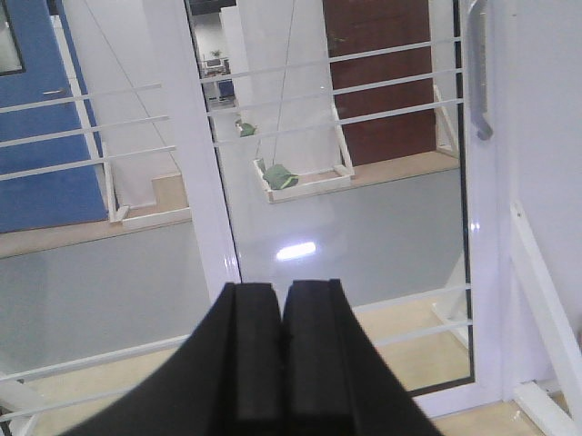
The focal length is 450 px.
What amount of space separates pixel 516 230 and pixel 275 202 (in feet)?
1.92

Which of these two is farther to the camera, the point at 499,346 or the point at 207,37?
the point at 499,346

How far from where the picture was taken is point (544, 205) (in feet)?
3.53

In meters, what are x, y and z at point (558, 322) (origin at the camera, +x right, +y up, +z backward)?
(0.624, -0.277, -1.022)

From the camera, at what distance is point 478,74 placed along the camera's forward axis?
0.98 metres

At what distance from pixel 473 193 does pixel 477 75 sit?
268 mm

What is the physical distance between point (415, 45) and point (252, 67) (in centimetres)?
34.4

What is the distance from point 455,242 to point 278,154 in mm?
484

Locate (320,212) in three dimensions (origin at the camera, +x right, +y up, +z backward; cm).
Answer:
(9.0, -3.0, -102.3)

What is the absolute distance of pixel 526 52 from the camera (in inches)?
38.70

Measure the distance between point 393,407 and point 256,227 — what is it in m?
0.94

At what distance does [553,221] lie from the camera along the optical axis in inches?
42.87

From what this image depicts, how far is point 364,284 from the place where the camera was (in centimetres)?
108.2

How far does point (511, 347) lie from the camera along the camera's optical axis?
46.09 inches

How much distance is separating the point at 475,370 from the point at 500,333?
123 millimetres

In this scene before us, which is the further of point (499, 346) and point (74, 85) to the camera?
point (499, 346)

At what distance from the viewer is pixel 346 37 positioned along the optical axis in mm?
934

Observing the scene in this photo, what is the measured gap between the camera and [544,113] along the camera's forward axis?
1.02 metres

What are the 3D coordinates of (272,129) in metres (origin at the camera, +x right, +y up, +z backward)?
(-0.018, 0.148, -0.960)

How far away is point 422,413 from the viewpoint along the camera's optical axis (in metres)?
0.08
